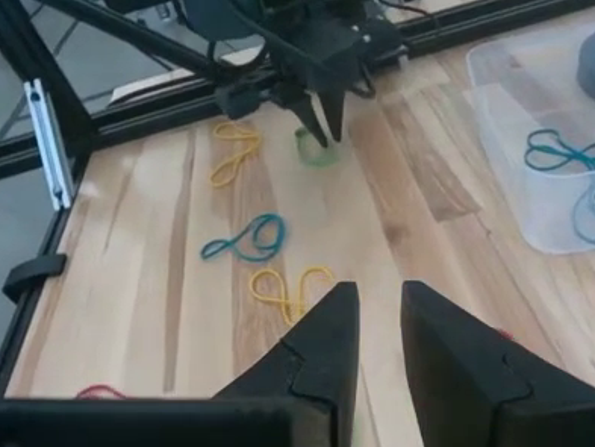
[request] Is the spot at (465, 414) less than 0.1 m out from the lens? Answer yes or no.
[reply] Yes.
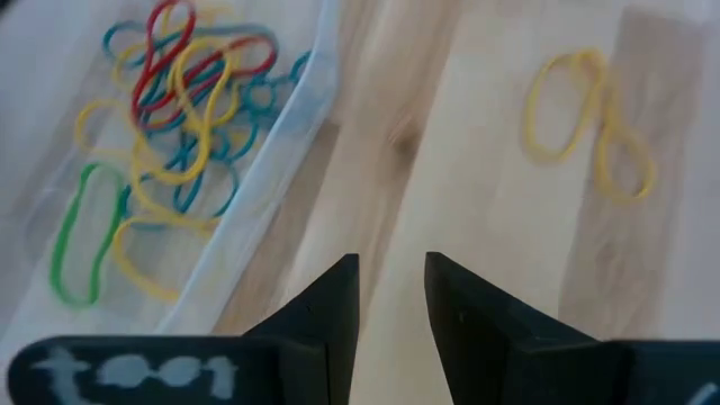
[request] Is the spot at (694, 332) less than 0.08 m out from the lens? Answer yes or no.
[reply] No.
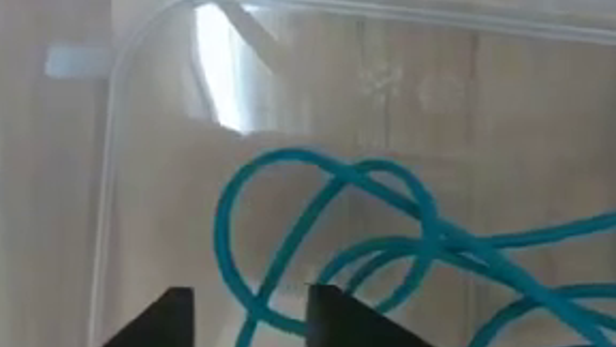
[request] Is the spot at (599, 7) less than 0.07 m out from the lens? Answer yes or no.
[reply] No.
